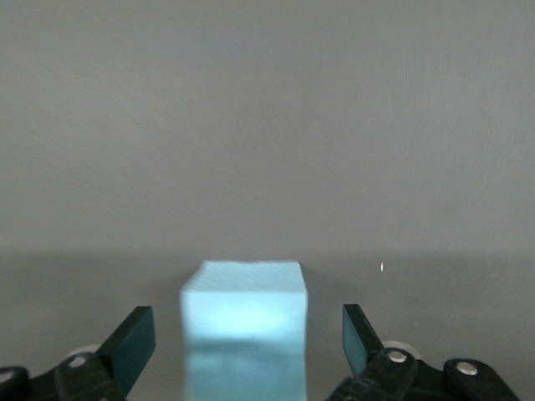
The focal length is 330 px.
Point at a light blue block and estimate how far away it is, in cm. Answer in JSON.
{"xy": [244, 309], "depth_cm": 15.3}
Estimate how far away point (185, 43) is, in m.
0.204
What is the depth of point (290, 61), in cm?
20.4
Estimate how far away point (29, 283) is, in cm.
21.2
